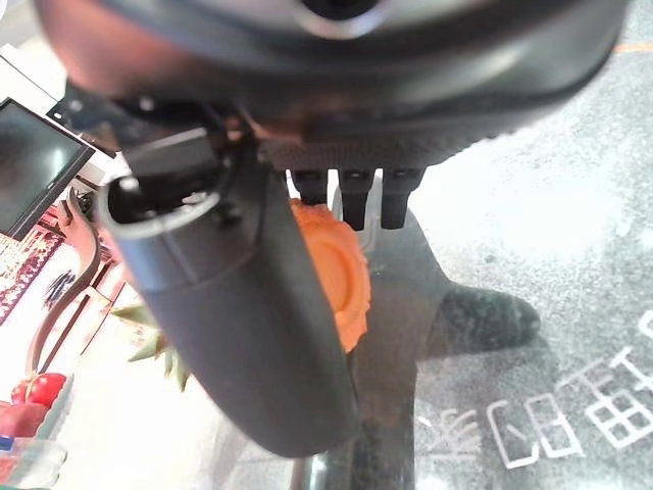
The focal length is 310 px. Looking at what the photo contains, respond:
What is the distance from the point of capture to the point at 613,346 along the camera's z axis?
0.118m

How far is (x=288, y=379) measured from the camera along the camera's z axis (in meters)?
0.076

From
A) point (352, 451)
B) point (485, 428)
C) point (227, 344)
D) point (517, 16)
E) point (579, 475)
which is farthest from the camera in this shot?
point (352, 451)

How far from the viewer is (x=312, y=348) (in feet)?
0.256

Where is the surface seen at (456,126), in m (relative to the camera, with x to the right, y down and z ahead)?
(0.026, -0.026, 0.061)

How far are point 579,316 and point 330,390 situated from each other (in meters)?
0.116

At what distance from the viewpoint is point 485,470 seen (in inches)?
4.97

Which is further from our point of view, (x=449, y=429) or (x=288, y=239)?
(x=449, y=429)

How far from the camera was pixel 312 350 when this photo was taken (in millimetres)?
78

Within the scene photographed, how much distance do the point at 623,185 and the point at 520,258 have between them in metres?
0.054

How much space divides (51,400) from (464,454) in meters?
0.795

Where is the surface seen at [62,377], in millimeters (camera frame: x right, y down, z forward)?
(-556, 257, 647)

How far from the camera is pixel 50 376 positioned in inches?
25.17

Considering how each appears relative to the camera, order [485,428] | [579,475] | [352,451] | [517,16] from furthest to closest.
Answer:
1. [352,451]
2. [485,428]
3. [579,475]
4. [517,16]

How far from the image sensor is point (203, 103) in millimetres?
54

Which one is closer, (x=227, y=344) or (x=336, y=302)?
(x=227, y=344)

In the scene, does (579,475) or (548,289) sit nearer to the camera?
(579,475)

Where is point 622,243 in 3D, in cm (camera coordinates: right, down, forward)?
(12.8, -0.5, 13.1)

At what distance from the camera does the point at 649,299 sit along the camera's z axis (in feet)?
0.386

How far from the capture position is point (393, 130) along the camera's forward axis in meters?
0.062

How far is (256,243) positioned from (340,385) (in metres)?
0.051

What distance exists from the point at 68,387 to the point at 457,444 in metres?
0.779

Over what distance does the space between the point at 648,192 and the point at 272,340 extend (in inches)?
6.79
